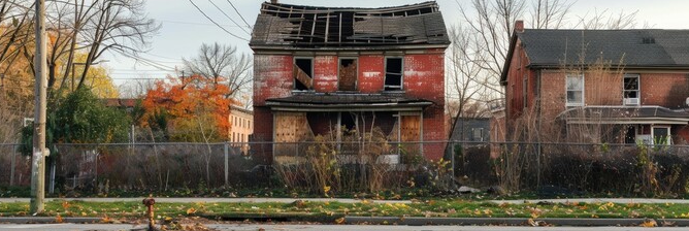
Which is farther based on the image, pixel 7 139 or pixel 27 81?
pixel 27 81

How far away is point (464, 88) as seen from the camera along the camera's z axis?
52.9 m

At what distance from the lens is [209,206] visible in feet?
61.3

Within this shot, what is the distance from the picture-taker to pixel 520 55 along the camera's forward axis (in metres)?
39.9

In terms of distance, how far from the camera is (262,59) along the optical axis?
3309 cm

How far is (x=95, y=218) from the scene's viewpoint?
1635cm

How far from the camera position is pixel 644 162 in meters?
23.3

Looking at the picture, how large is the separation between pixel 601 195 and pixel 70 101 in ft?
55.7

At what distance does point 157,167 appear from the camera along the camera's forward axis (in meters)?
24.3

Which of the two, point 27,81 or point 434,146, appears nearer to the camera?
point 434,146

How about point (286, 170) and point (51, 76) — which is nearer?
point (286, 170)

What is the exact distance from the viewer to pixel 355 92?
109 ft

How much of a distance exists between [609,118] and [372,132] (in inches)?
393

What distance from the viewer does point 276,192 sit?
23.6 metres

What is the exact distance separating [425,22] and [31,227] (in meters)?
22.7

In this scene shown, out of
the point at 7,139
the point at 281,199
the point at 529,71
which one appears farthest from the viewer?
the point at 529,71

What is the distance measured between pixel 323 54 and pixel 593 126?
11.8m

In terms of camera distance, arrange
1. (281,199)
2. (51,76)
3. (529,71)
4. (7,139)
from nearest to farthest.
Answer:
(281,199)
(7,139)
(529,71)
(51,76)

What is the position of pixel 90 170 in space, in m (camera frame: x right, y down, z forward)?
(-8.21, 1.78, 24.49)

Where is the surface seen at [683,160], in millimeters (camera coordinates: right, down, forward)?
(10557, 1398, 23627)

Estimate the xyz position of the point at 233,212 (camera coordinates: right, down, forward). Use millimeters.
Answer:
(-2484, 2183, 16987)

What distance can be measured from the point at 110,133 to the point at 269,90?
896 centimetres

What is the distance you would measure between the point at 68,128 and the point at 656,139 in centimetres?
2410
